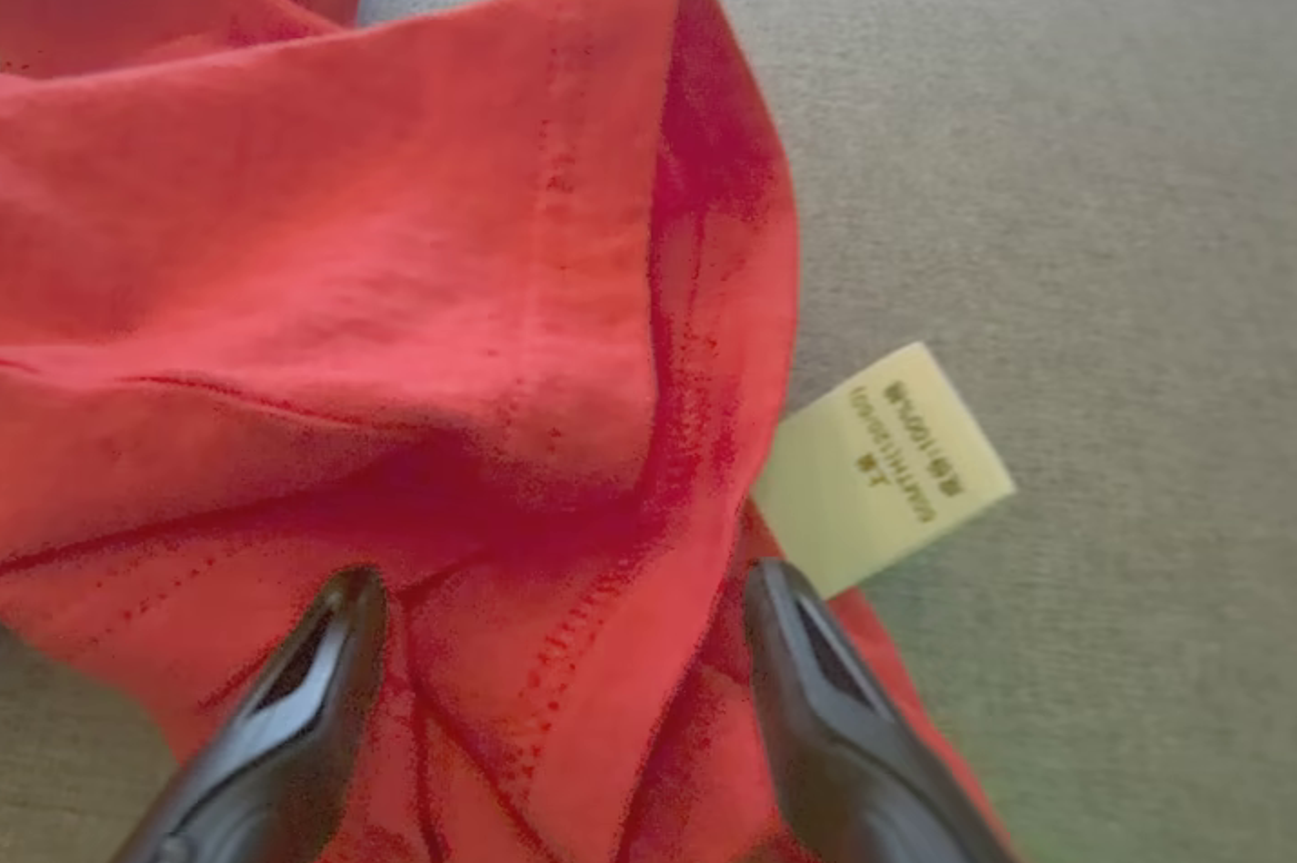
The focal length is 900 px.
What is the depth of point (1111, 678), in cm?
13.0
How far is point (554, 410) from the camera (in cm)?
9.7
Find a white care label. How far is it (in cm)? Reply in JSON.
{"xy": [882, 468], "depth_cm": 12.3}
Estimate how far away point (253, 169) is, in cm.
11.6
